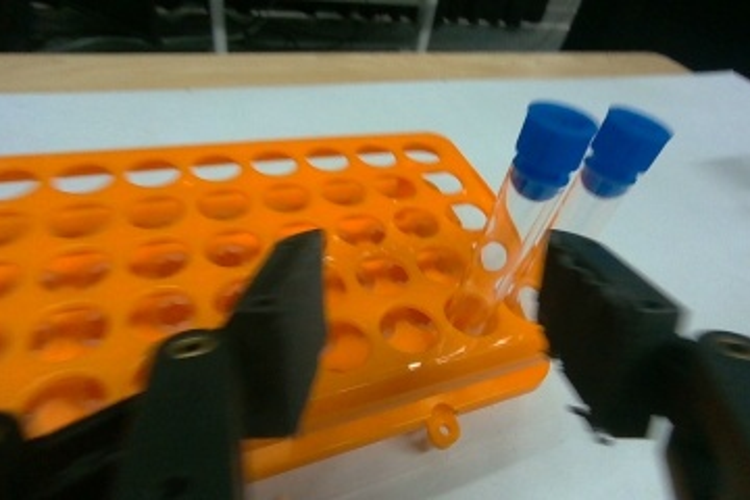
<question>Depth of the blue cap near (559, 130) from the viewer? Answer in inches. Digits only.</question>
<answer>3.8</answer>
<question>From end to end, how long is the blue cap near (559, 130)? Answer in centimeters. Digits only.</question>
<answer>2.2</answer>
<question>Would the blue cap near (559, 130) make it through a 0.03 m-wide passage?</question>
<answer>Yes.</answer>
